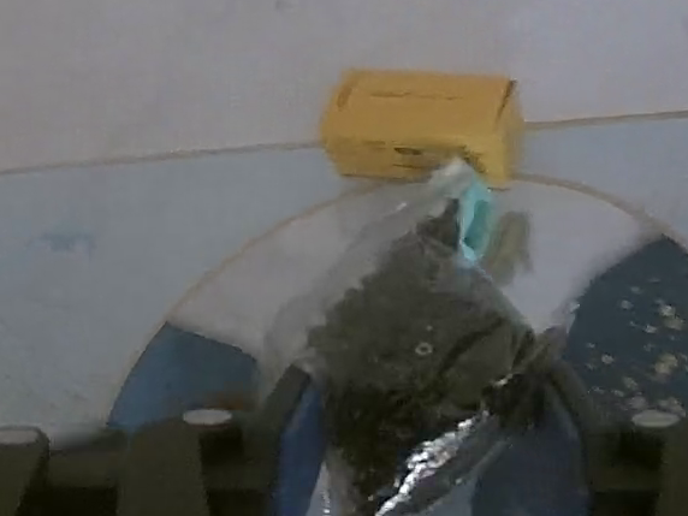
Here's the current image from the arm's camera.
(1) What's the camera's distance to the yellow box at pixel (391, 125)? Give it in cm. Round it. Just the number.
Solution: 33
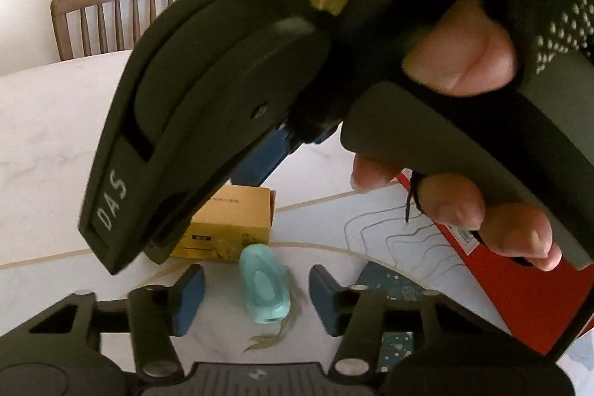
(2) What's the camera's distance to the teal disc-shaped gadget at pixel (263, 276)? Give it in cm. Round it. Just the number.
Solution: 14
